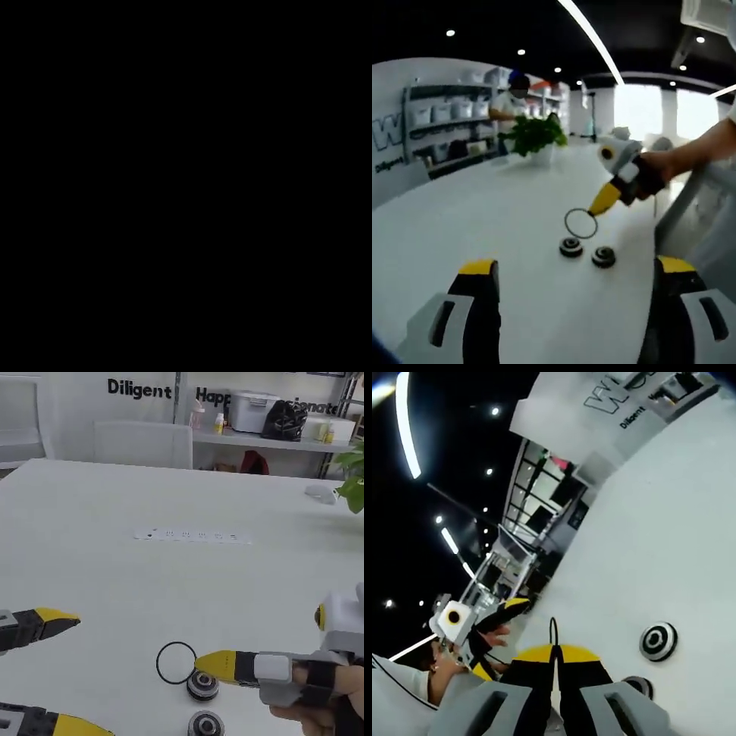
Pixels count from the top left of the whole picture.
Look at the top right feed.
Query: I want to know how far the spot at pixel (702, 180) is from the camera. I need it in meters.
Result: ~0.222 m.
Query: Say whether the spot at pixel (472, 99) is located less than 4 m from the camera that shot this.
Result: Yes.
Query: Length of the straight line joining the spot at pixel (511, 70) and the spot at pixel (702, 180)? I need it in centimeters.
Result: ~388.1 cm.
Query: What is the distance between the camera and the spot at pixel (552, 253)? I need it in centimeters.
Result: ~28.2 cm.
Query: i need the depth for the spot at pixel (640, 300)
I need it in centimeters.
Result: ~15.9 cm.
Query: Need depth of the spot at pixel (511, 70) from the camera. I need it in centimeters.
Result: ~291.2 cm.
